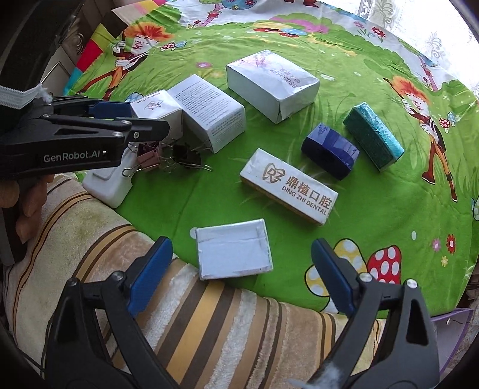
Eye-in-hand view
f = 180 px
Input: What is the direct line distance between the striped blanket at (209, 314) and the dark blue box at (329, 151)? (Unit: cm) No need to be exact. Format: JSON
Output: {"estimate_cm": 15}
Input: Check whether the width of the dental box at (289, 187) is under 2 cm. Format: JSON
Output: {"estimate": false}
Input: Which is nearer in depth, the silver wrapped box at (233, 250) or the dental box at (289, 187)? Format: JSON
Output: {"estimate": "silver wrapped box"}
